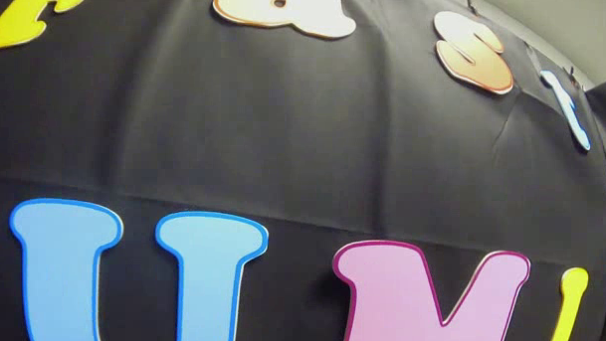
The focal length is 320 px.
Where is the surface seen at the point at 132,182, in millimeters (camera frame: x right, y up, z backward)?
(-205, -9, -348)

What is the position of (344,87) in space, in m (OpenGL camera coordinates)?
(0.065, 0.143, -0.467)

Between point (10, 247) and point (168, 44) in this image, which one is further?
point (168, 44)

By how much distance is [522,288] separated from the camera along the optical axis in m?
0.429

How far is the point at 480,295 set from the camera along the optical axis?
0.402m

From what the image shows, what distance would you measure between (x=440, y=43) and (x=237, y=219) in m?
0.557

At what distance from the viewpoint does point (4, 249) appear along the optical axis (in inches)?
10.75

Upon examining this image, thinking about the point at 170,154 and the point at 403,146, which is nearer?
the point at 170,154

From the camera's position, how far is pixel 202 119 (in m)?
0.398

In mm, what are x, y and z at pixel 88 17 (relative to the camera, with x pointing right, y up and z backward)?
(-350, 342, -413)

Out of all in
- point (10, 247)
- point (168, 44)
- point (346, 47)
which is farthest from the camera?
point (346, 47)

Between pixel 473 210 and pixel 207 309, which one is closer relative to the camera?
pixel 207 309

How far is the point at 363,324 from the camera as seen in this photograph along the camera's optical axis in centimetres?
35.6

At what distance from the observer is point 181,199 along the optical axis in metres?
0.357

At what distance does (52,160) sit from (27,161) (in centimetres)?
4.5

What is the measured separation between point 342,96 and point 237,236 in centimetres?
27.1

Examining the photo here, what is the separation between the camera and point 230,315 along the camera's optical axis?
326 millimetres

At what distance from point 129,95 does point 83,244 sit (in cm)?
23.3

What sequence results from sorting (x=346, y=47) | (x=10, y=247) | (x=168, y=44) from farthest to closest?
1. (x=346, y=47)
2. (x=168, y=44)
3. (x=10, y=247)

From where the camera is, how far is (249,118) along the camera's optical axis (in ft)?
1.362

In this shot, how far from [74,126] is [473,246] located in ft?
1.977

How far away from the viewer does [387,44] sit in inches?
20.63

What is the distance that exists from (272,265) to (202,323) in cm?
11.6
